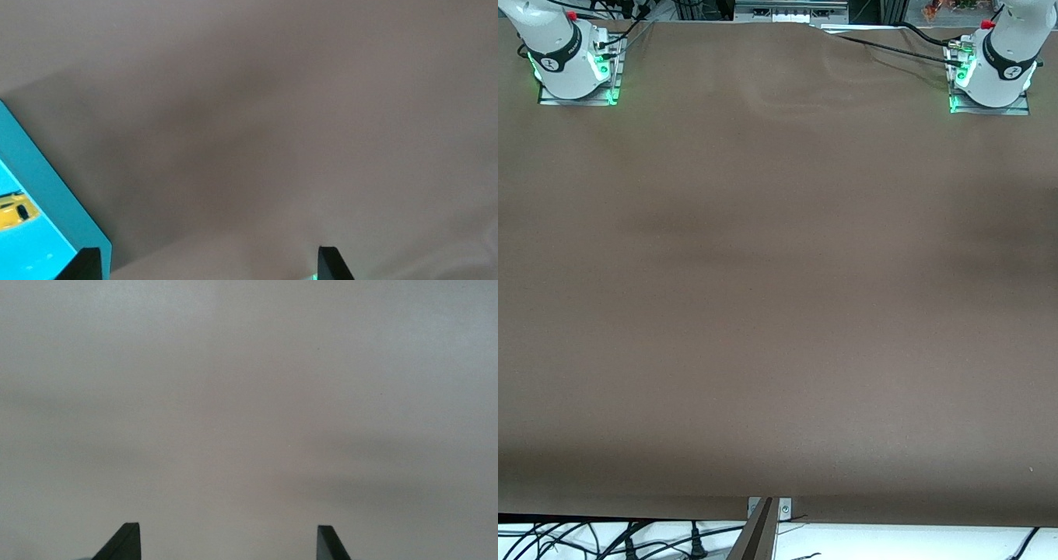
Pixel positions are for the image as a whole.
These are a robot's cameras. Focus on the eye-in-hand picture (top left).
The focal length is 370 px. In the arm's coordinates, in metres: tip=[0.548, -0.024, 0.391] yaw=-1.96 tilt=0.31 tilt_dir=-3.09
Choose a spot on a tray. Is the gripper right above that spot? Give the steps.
Tray: pixel (33, 158)
Where the gripper would land: (187, 60)
Gap right in the image ≈ -0.225 m
Gap up in the image ≈ -0.118 m
Image right, in the arm's axes = (cos(yaw), sin(yaw)) = (cos(-1.96), sin(-1.96)) = (-0.379, -0.925)
Image up, in the arm's axes = (-sin(yaw), cos(yaw)) = (0.925, -0.379)
Move = gap right × image right + gap up × image up = -0.225 × (-0.379, -0.925) + (-0.118) × (0.925, -0.379) = (-0.024, 0.253) m
New position = tip + move = (0.548, -0.024) + (-0.024, 0.253) = (0.524, 0.229) m
Length of the move = √((-0.024)² + 0.253²) = 0.254 m
Lined up (within 0.02 m)? 0.254 ≥ 0.02, so no
